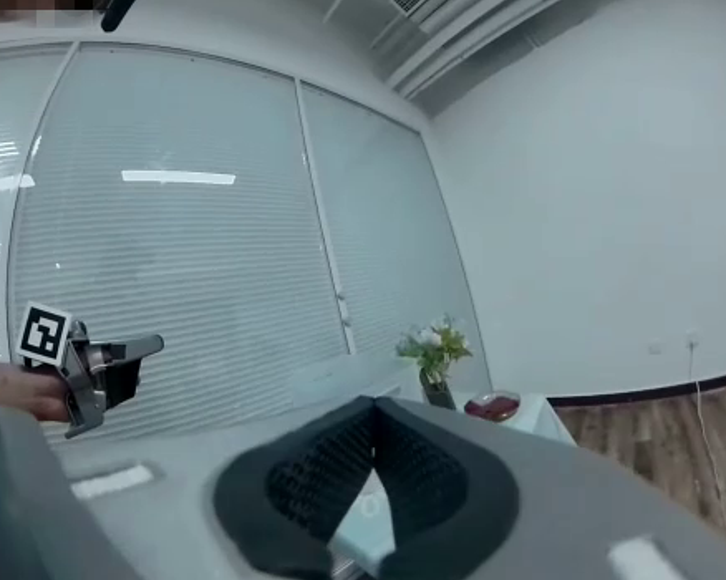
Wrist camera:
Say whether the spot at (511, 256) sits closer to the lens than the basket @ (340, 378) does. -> No.
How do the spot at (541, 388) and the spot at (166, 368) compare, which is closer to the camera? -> spot at (166, 368)
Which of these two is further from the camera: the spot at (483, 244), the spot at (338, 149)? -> spot at (483, 244)
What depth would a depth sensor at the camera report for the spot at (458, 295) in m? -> 1.62
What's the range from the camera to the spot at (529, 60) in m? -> 1.22
